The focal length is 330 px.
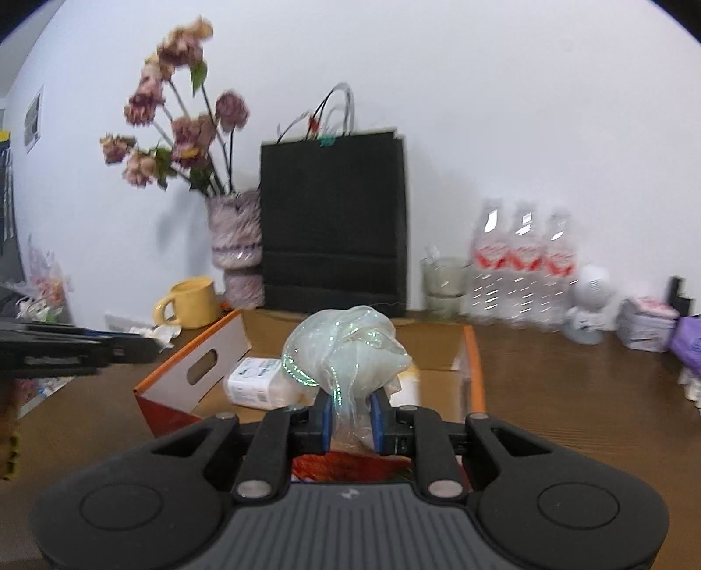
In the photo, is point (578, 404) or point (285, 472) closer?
point (285, 472)

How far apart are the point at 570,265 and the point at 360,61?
1.758 feet

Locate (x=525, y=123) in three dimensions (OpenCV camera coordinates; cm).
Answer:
(30.7, -33.6, 43.9)

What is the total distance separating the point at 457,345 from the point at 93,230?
1328 millimetres

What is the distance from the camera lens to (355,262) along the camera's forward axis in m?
0.53

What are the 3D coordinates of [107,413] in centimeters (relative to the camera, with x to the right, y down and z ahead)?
(-34.0, 13.7, 34.6)

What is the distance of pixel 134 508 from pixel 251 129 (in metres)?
0.74

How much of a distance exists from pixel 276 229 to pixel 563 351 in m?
0.54

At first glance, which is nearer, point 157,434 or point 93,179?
point 157,434

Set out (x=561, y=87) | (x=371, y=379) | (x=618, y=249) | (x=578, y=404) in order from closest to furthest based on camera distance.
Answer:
1. (x=371, y=379)
2. (x=578, y=404)
3. (x=561, y=87)
4. (x=618, y=249)

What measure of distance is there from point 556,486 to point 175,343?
607mm

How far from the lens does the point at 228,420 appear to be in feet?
0.28

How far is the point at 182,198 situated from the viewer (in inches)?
29.52

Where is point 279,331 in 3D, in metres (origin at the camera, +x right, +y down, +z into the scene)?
(-0.106, 0.023, 0.474)

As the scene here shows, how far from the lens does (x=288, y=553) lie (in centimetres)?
3.9

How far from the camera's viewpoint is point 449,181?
21.03 inches

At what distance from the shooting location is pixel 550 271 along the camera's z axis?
477 millimetres

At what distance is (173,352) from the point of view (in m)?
0.51

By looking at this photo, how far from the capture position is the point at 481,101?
450 mm

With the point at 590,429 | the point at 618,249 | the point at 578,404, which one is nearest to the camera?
the point at 590,429

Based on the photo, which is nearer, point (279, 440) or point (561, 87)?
point (279, 440)

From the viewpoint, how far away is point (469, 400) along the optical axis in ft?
0.94

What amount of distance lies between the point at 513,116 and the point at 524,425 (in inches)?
19.59
